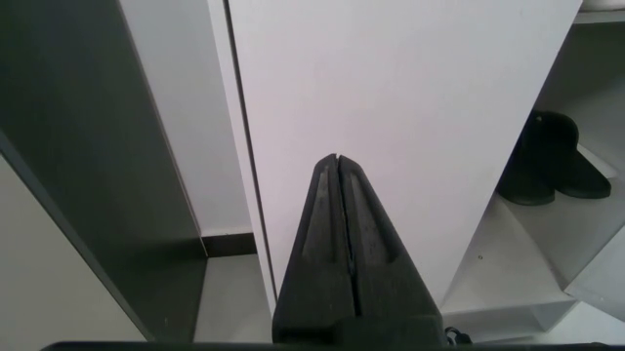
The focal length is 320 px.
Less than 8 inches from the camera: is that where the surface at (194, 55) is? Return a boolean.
False
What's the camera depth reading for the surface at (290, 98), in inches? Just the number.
9.2
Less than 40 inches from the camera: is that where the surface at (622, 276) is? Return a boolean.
True
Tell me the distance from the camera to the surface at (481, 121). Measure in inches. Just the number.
10.4
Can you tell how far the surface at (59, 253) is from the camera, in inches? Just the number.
12.6
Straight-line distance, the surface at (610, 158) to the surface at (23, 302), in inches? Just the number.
29.7
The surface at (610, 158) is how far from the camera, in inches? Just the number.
16.4
